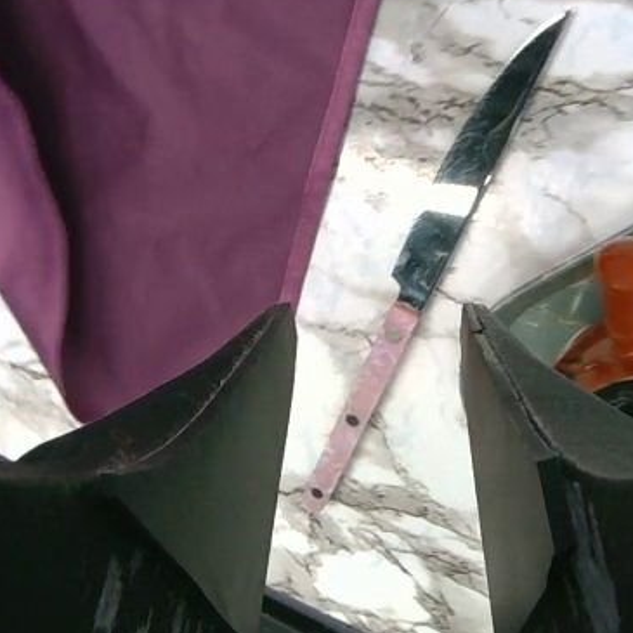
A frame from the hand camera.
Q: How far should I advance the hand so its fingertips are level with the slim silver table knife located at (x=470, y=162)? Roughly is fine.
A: 9 centimetres.
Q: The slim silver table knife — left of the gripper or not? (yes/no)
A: No.
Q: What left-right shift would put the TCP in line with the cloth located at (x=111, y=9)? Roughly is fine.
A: Left: 11 centimetres.
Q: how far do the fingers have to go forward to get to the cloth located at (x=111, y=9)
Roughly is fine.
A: 16 centimetres.
